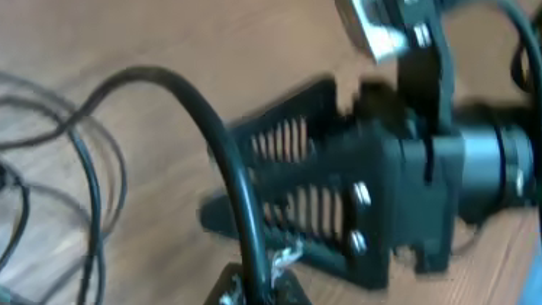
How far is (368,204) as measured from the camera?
187mm

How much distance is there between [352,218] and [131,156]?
26.8 centimetres

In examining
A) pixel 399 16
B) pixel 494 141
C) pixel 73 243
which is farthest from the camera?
pixel 73 243

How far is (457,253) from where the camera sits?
647 millimetres

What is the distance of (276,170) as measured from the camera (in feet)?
0.62

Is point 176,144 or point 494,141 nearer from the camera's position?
point 494,141

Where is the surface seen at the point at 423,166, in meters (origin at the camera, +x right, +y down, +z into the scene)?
(0.059, 0.005, 0.184)

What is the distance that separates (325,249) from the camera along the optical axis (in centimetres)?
19.8

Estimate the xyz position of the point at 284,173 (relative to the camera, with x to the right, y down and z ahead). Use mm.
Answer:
(5, 8, 189)

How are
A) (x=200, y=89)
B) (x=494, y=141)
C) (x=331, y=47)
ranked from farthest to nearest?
(x=331, y=47) > (x=200, y=89) > (x=494, y=141)

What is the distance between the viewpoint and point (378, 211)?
0.613ft

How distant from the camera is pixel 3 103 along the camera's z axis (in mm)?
359

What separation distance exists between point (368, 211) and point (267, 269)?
0.11 meters

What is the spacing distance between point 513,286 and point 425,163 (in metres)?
0.63

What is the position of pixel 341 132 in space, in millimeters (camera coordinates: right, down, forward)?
(39, -11, 262)

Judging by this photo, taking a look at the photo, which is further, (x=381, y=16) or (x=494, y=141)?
(x=494, y=141)

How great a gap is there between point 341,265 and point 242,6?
0.43 metres

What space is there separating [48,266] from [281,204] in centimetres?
22.5

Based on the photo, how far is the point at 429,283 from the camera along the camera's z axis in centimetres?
59.2

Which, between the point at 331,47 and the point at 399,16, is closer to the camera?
the point at 399,16

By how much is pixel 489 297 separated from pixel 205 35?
515mm

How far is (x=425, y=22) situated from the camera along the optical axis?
19.3 cm

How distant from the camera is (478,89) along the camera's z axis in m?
0.85
